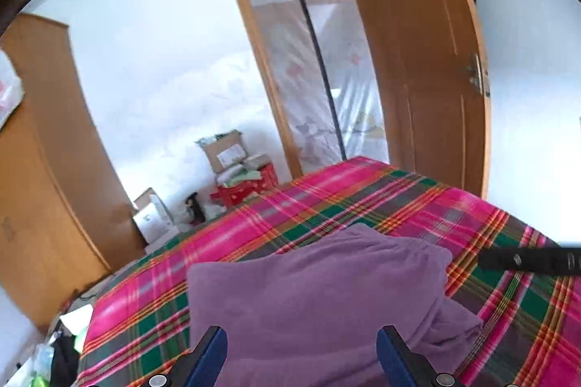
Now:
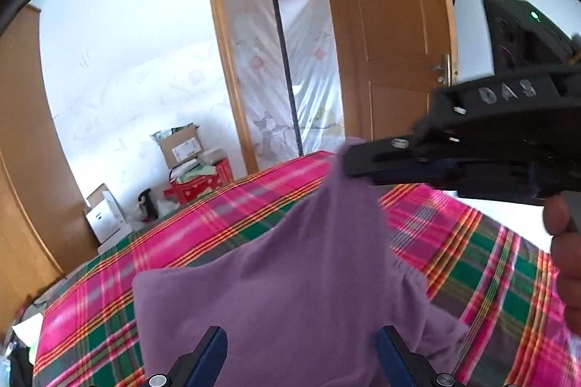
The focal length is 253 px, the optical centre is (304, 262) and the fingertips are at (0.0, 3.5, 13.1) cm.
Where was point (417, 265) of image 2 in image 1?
[441, 264]
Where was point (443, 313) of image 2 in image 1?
[458, 305]
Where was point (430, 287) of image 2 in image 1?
[451, 285]
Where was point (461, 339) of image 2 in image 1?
[474, 331]
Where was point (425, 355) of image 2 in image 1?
[430, 347]
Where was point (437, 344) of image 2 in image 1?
[446, 332]
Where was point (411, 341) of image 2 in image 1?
[419, 328]
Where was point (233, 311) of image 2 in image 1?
[273, 301]
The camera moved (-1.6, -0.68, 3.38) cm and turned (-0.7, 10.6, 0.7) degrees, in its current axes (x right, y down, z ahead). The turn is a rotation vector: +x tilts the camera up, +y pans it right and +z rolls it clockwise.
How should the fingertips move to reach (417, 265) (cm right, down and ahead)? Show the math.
Match in image 1: (441, 264)
Lens distortion: too large to triangulate
Depth ≈ 27.7 cm
Right of the camera ≈ 13.4 cm
Down from the camera ≈ 0.3 cm
From the fingertips = (right, down, depth) - fingertips = (13.4, 0.3, 27.7) - (0.0, 3.5, 13.1) = (13.4, -3.2, 14.6) cm
Between the fingers? no
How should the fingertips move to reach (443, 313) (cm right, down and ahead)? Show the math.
Match in image 1: (458, 305)
Lens distortion: too large to triangulate
Depth ≈ 18.3 cm
Right of the camera ≈ 11.4 cm
Down from the camera ≈ 4.2 cm
From the fingertips = (right, down, depth) - fingertips = (11.4, 4.2, 18.3) - (0.0, 3.5, 13.1) = (11.4, 0.7, 5.2) cm
Between the fingers? no
